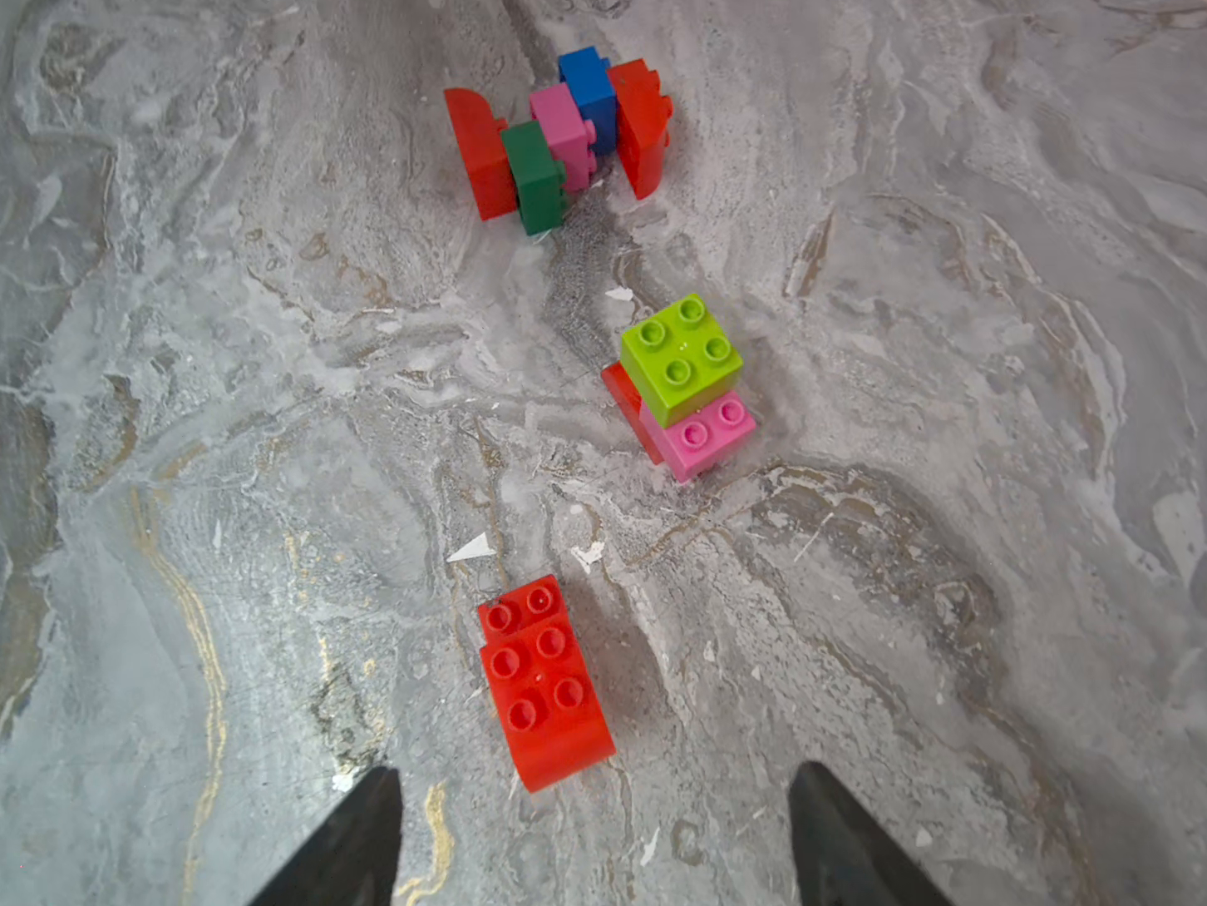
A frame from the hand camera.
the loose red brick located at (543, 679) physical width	0.032 m
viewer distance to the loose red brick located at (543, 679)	0.186 m
